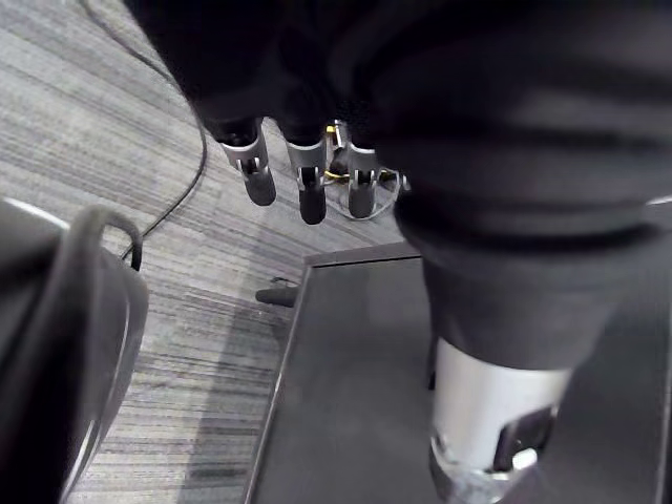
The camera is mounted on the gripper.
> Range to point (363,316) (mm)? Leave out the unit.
288
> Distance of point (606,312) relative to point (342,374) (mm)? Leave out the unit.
245
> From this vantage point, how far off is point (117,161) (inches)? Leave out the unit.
19.5
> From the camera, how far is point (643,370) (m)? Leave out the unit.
0.130
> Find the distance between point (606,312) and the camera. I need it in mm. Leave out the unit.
68
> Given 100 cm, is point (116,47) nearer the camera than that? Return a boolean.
true
